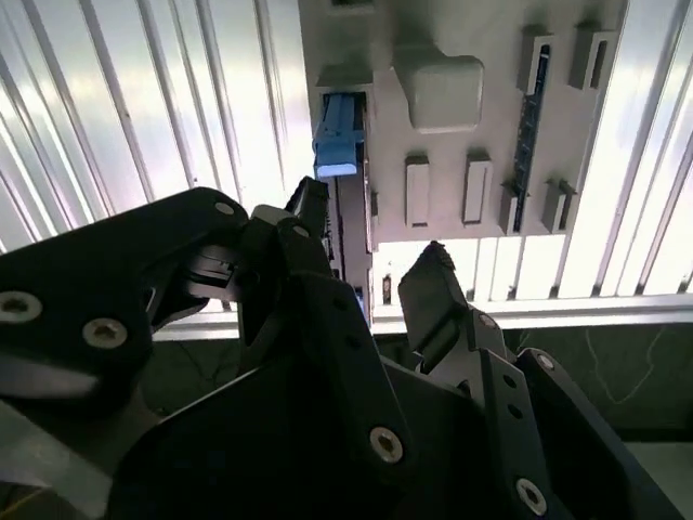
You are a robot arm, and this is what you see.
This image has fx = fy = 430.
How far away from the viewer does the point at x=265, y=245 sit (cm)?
around 10.7 centimeters
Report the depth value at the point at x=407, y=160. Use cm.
around 32.9 centimeters
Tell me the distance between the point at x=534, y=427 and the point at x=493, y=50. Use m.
around 0.279 meters
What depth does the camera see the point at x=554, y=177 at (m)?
around 0.338 meters
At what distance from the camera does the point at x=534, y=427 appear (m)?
around 0.082 meters
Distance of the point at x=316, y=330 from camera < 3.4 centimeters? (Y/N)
N
